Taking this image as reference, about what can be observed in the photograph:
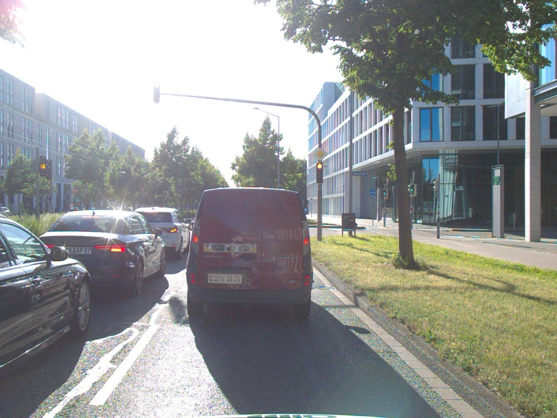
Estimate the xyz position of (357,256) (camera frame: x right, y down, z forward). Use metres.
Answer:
(2.21, 1.27, 15.89)

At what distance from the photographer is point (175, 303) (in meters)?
8.97

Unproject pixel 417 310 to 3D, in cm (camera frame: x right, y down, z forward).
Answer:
(190, 132, 775)

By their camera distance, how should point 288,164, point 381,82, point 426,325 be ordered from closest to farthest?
1. point 426,325
2. point 381,82
3. point 288,164

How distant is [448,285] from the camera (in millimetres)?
10436

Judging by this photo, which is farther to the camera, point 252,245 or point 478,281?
point 478,281

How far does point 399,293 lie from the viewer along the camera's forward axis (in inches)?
366

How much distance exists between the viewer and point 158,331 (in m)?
7.02

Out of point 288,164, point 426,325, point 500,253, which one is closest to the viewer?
point 426,325

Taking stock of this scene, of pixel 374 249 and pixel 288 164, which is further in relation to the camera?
pixel 288 164

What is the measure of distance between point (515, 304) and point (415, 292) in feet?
5.03

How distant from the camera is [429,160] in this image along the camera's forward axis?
54.4 m

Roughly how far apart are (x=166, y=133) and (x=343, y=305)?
61934 millimetres

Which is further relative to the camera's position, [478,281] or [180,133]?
[180,133]

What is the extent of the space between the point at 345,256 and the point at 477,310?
8024 millimetres

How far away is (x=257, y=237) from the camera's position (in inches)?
294

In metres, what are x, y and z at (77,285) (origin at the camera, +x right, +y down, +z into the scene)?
(-2.23, 0.80, 6.17)

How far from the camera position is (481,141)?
4890 cm

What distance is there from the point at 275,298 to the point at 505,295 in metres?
4.28

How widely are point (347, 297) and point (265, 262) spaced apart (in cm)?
309

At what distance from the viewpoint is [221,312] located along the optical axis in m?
7.97

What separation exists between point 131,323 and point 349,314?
3176 millimetres

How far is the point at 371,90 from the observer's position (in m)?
14.2
